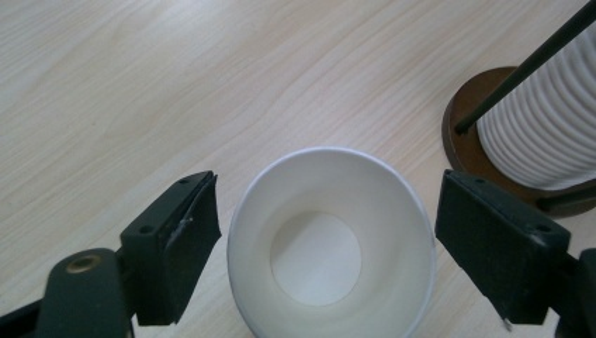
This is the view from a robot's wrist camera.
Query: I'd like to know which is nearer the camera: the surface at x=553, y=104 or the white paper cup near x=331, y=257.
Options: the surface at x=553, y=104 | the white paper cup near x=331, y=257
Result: the surface at x=553, y=104
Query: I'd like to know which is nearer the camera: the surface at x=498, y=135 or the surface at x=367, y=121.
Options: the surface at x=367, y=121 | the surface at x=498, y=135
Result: the surface at x=498, y=135
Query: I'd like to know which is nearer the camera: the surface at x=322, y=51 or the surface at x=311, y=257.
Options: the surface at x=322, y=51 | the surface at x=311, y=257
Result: the surface at x=311, y=257
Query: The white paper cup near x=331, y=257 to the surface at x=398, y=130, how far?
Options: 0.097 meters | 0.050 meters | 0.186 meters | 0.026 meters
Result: 0.097 meters
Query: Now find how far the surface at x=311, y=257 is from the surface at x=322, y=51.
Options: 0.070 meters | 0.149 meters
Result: 0.149 meters
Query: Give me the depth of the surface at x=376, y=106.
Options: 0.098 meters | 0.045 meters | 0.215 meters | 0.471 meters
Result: 0.215 meters
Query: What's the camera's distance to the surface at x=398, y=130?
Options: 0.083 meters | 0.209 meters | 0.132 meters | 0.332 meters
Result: 0.209 meters
